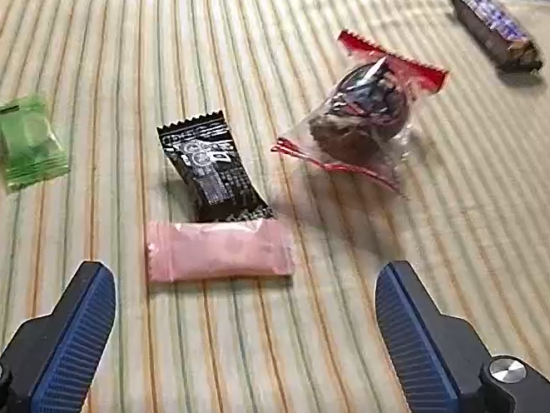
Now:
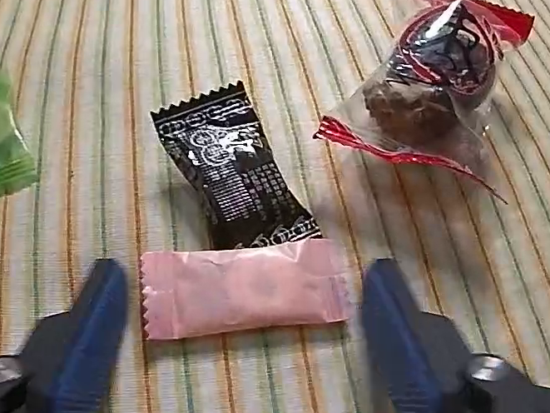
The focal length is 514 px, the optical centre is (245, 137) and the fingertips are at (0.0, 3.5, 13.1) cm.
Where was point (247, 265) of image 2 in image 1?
[221, 233]
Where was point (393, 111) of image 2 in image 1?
[328, 135]
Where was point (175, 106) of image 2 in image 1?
[173, 125]
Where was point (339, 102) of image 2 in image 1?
[290, 128]
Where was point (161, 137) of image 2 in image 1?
[162, 145]
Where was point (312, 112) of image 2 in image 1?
[271, 135]
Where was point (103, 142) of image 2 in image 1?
[118, 147]
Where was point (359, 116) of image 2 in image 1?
[305, 138]
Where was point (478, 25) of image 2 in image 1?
[397, 76]
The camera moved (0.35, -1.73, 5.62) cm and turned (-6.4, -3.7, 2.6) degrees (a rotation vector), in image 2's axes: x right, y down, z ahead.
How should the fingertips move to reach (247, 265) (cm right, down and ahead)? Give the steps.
Match in image 1: (221, 233)
Lens distortion: small
Without the rotation = (221, 233) rotated by (6.4, 3.7, -2.6) degrees = (257, 175)
Disparity in y = 175 − 265 = -90 px
Pixels from centre = 175 − 137 = 38 px
Depth = (focal length × move down − pixels from centre × move ahead) ÷ disparity = (514 × (-1.73) − 38 × 5.62) ÷ (-90) = (-889.22 − 213.56) ÷ (-90) = -1102.78 ÷ (-90) = 12.3 cm
Right of the camera = (x − centre x) × depth ÷ focal length = (247 − 245) × 12.3 ÷ 514 = 0.0 cm
Down from the camera = (y − centre y) × depth ÷ focal length = (265 − 137) × 12.3 ÷ 514 = 3.1 cm
From the fingertips = (right, down, depth) − fingertips = (0.0, 3.1, 12.3) − (0.0, 3.5, 13.1) = (0.0, -0.4, -0.8) cm
Between the fingers? yes
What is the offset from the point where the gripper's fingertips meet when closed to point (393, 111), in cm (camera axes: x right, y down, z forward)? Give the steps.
Match in image 1: (328, 135)
Lens distortion: small
Without the rotation = (328, 135) rotated by (6.4, 3.7, -2.6) degrees = (362, 72)
Disparity in y = 72 − 111 = -39 px
Pixels from centre = 72 − 137 = -65 px
Depth = (focal length × move down − pixels from centre × move ahead) ÷ disparity = (514 × (-1.73) − (-65) × 5.62) ÷ (-39) = (-889.22 − (-365.3)) ÷ (-39) = -523.92 ÷ (-39) = 13.4 cm
Right of the camera = (x − centre x) × depth ÷ focal length = (393 − 245) × 13.4 ÷ 514 = 3.9 cm
Down from the camera = (y − centre y) × depth ÷ focal length = (111 − 137) × 13.4 ÷ 514 = -0.7 cm
From the fingertips = (right, down, depth) − fingertips = (3.9, -0.7, 13.4) − (0.0, 3.5, 13.1) = (3.9, -4.2, 0.3) cm
Between the fingers? no
